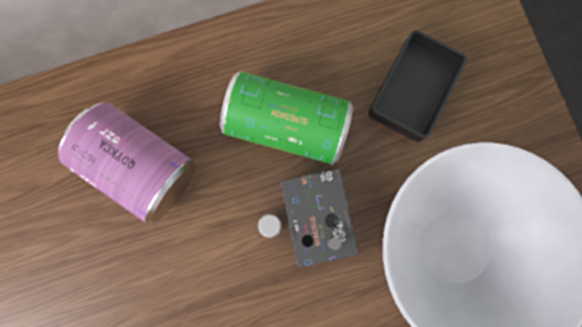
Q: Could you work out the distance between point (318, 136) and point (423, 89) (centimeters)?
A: 15
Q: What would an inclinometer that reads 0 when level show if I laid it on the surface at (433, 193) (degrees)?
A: 53
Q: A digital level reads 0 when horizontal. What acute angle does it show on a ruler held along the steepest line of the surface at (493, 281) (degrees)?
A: 50
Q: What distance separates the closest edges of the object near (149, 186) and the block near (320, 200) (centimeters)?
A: 9
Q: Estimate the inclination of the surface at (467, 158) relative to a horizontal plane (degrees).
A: 65
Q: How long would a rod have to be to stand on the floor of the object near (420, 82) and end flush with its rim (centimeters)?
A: 2
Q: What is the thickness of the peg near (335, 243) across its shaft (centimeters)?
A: 1
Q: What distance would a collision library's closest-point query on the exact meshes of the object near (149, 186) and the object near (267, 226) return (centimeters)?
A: 8
